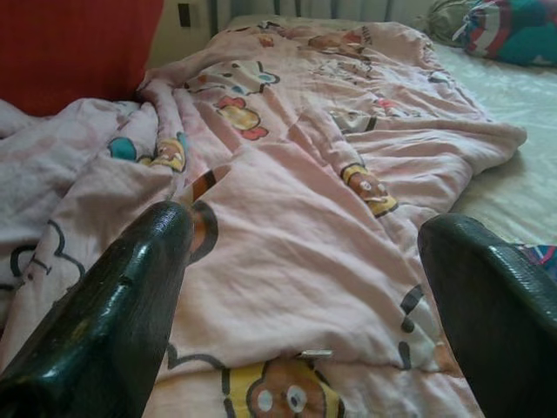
What's the distance from my viewpoint to the spot at (x=286, y=374)?
A: 199 millimeters B: 416 millimeters
A

For this image, determine the depth of the spot at (x=35, y=233).
A: 404 millimeters B: 271 millimeters
B

whats closer to the camera the spot at (x=76, y=137) or the spot at (x=455, y=48)
A: the spot at (x=455, y=48) B: the spot at (x=76, y=137)
B

